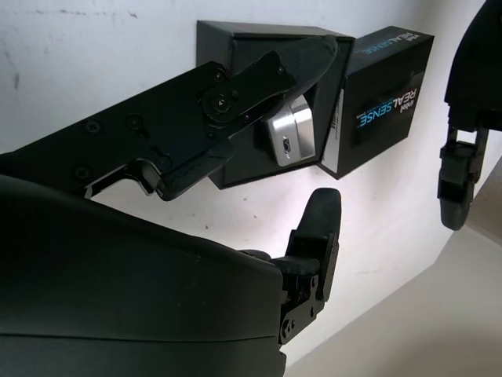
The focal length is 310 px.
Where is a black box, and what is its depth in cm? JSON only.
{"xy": [386, 71], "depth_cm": 22.0}
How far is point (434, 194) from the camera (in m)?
0.587
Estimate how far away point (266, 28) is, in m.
0.168
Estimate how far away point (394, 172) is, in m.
0.422
